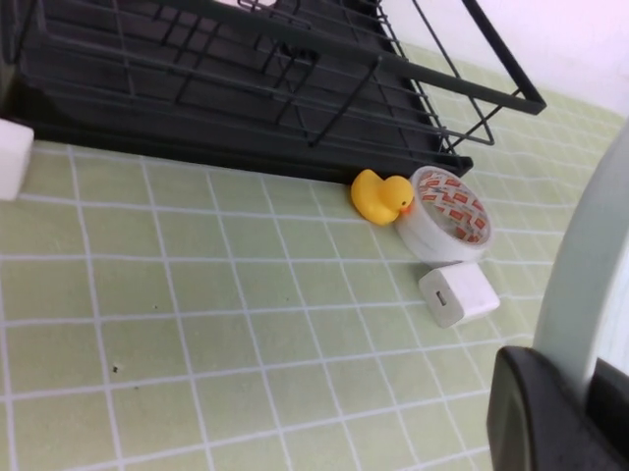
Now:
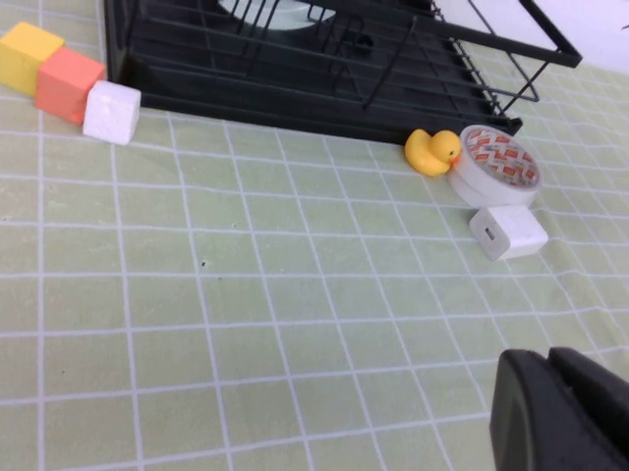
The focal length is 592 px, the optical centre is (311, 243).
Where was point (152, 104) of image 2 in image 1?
[50, 137]
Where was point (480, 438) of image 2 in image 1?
out of view
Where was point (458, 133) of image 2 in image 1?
[410, 178]
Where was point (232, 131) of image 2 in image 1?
[152, 172]
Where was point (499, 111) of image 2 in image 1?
[448, 145]
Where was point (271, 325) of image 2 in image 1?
[202, 448]
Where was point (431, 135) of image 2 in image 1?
[382, 179]
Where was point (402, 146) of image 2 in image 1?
[348, 187]
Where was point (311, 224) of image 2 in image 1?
[248, 297]
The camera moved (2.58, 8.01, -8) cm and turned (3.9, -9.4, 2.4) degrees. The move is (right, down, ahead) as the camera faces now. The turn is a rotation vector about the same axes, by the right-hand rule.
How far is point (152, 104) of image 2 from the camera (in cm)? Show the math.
In image 1: (50, 137)
Lens distortion: small
With the camera's turn undone = (50, 137) rotated by (-3.9, 9.4, -2.4) degrees = (158, 191)
Disparity in y = 191 - 104 = 87 px
Pixels from centre = 191 - 243 = -52 px
Depth = (focal length · move down - pixels from centre · move ahead) / disparity = (592 · 8.01 - (-52) · (-8)) / 87 = (4741.92 - 416) / 87 = 4325.92 / 87 = 49.7 cm
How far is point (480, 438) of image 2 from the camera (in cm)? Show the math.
In image 1: out of view, so can't triangulate
Depth by eye ≈ 40.9 cm
